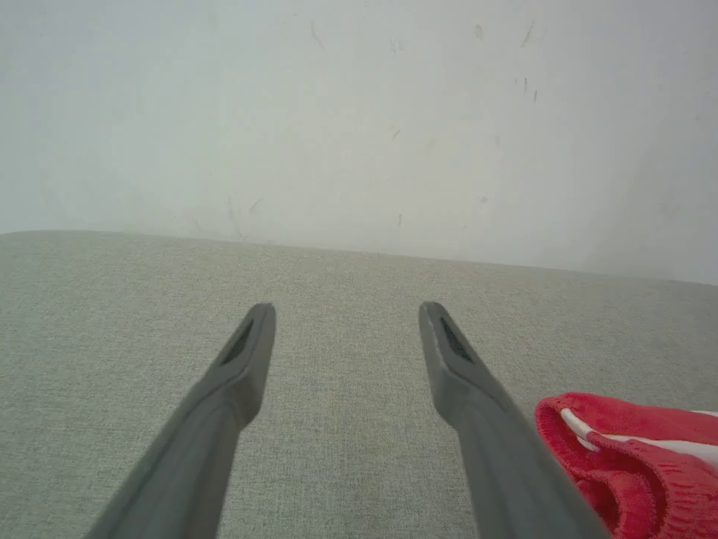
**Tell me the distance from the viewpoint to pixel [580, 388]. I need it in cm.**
Roughly 28.0 cm

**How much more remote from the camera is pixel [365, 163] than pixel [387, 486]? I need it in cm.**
Roughly 33.5 cm

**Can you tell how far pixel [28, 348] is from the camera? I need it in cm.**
Roughly 26.2 cm

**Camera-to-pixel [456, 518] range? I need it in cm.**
Roughly 19.5 cm

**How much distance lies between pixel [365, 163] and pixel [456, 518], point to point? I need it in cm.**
Roughly 44.9 cm

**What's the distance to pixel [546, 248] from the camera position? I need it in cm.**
Roughly 62.5 cm

